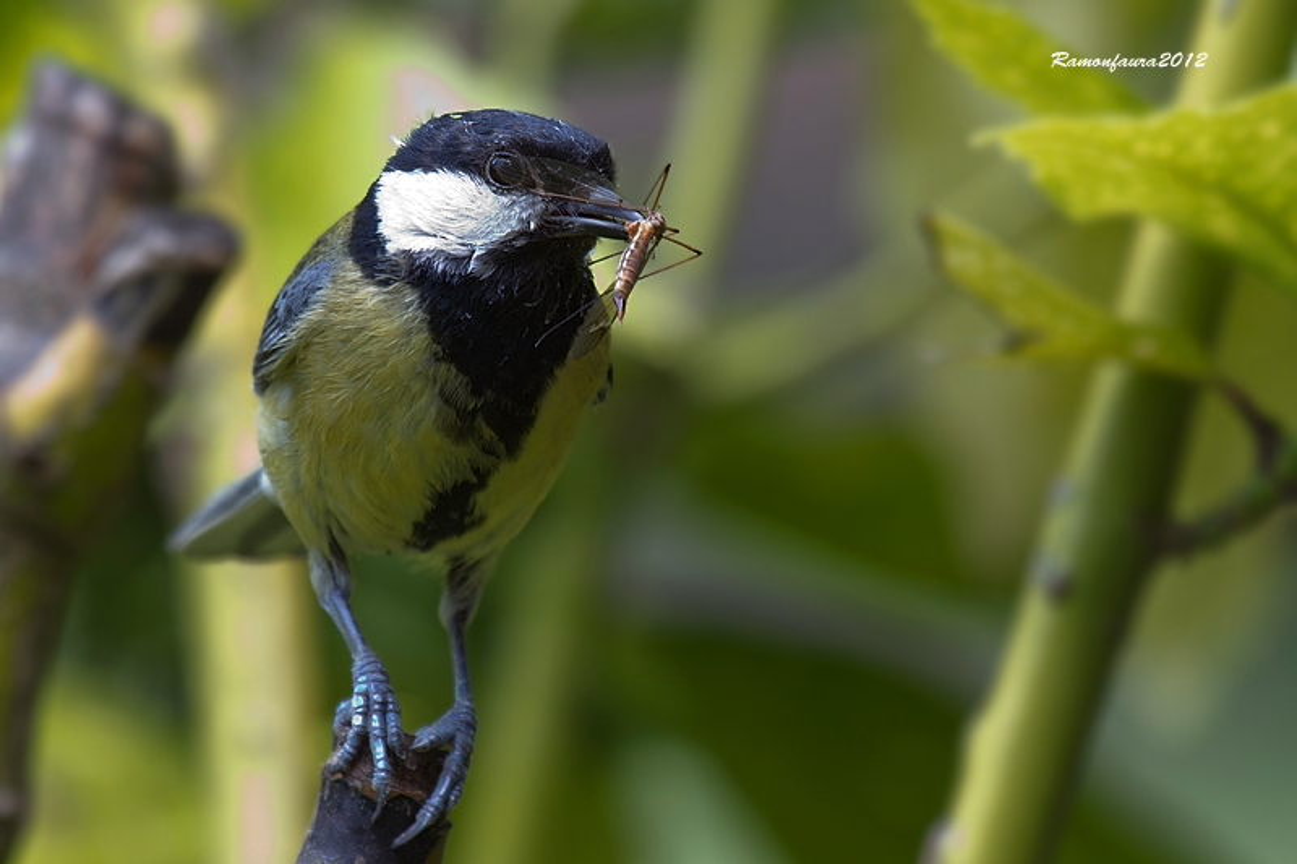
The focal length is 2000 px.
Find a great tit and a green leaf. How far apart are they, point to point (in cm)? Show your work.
Great tit: pixel (430, 389), depth ≈ 29.8 cm
Green leaf: pixel (1054, 308), depth ≈ 30.5 cm
Gap in the image plane ≈ 9.5 cm
Depth gap = 30.5 - 29.8 = 0.7 cm
Distance = √(gap in the image plane² + depth gap²) = √(9.5² + 0.7²) = 9.5 cm
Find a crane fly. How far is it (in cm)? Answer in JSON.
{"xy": [631, 268], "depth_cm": 28.4}
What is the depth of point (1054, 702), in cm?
32.9
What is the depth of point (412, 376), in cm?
29.9
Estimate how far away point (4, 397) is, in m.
0.350
